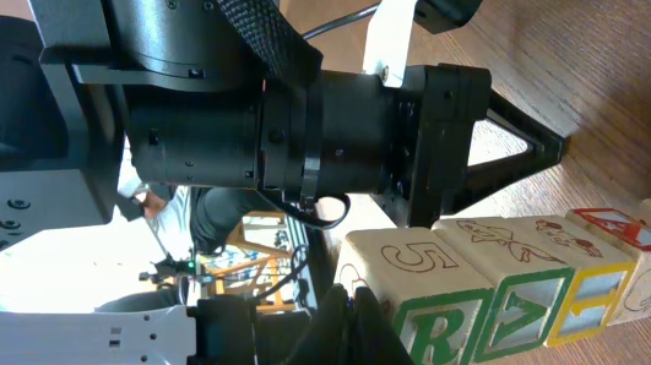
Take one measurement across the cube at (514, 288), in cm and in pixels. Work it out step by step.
Actual span ≈ 3.9 cm
Endpoints: (493, 218), (533, 347)
Span in pixels = sqrt((533 - 493)^2 + (347 - 218)^2) = 135 px
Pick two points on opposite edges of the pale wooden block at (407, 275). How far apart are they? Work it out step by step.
Actual span ≈ 4.2 cm
Endpoints: (365, 230), (474, 347)
Span in pixels = sqrt((474 - 365)^2 + (347 - 230)^2) = 160 px
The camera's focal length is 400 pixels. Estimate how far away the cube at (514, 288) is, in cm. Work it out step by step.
Distance from the camera = focal length * actual span / span in pixels = 400 * 3.9 / 135 = 11.6 cm
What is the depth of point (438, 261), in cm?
10.5
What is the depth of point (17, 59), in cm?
14.3
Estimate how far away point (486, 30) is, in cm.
27.3
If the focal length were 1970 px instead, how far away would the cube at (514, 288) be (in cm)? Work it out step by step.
Distance from the camera = focal length * actual span / span in pixels = 1970 * 3.9 / 135 = 56.9 cm
